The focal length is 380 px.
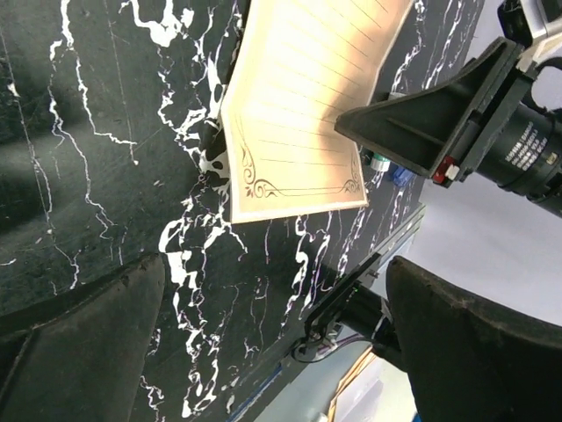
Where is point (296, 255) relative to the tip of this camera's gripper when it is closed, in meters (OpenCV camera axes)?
(0.018, 0.024, 0.218)

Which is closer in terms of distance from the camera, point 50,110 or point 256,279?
point 50,110

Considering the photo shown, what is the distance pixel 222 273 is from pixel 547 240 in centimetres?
59.1

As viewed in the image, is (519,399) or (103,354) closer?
(519,399)

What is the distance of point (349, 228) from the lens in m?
0.457

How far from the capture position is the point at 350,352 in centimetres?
77.1

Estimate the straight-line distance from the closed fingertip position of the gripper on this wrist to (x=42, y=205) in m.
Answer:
0.096

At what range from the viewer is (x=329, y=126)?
0.310 metres

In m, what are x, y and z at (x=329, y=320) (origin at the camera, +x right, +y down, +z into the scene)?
(0.066, 0.147, 0.511)

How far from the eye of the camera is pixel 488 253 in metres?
0.690

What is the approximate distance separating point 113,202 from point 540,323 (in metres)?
0.169

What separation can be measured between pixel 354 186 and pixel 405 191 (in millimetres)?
271

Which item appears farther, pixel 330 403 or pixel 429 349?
pixel 330 403

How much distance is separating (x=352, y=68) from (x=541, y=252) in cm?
53.6

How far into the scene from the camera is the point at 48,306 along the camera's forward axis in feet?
0.300

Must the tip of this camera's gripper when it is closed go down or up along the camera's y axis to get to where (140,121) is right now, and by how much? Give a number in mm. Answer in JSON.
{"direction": "up", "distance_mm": 60}

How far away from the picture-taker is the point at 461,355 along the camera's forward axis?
0.087 m

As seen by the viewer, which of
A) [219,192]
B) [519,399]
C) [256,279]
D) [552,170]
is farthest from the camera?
[256,279]

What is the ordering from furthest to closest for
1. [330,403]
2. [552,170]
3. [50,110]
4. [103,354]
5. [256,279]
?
[330,403]
[256,279]
[552,170]
[50,110]
[103,354]

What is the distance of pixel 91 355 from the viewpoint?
9.2 centimetres

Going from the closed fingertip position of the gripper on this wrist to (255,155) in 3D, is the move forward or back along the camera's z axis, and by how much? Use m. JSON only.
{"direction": "forward", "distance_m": 0.083}

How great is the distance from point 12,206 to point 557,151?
12.33 inches

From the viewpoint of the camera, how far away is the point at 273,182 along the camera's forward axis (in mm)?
245

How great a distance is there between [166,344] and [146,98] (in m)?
0.167

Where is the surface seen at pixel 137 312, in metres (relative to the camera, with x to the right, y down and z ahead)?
(-0.046, 0.032, 0.120)

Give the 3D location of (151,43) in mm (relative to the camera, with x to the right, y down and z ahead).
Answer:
(-55, -71, 161)

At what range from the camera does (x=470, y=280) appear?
73.2 cm
